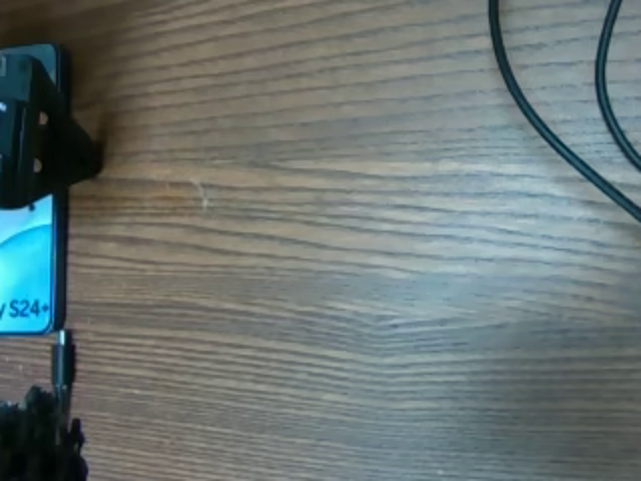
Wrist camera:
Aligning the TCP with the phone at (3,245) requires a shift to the left.
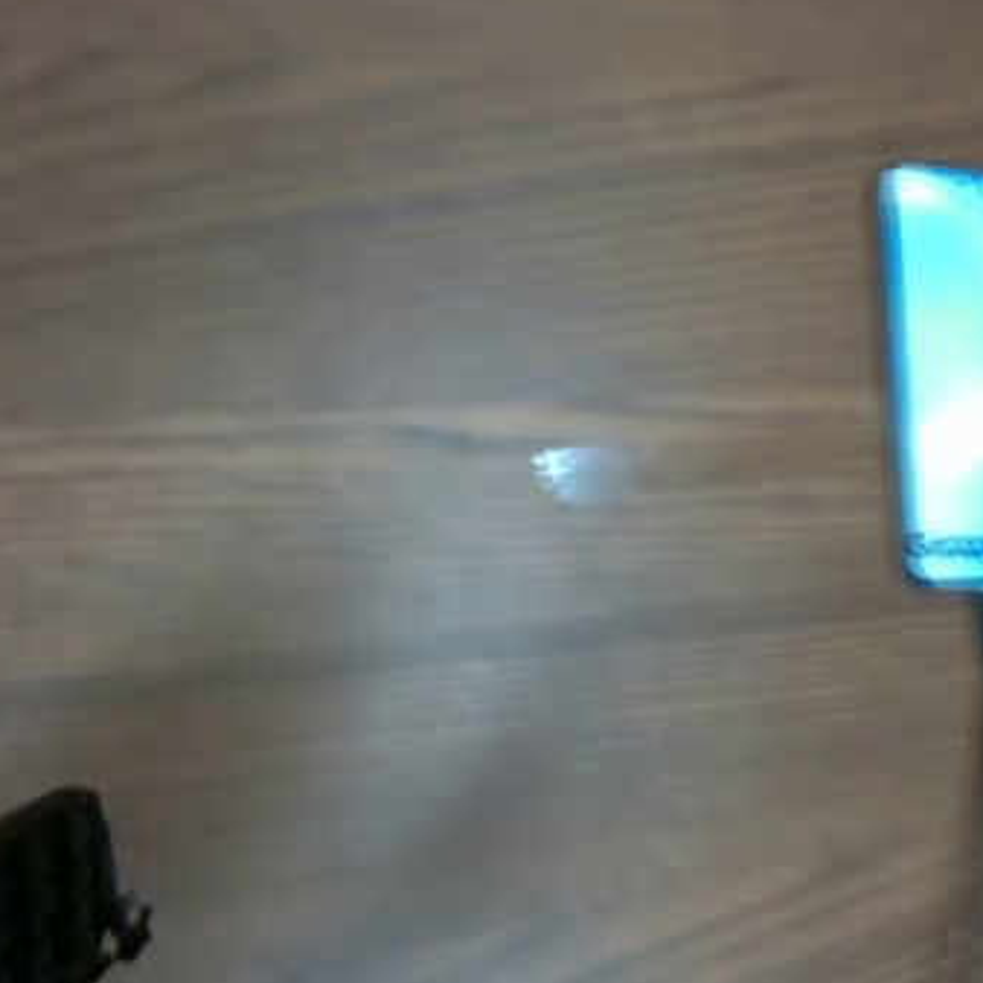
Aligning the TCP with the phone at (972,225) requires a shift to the right.
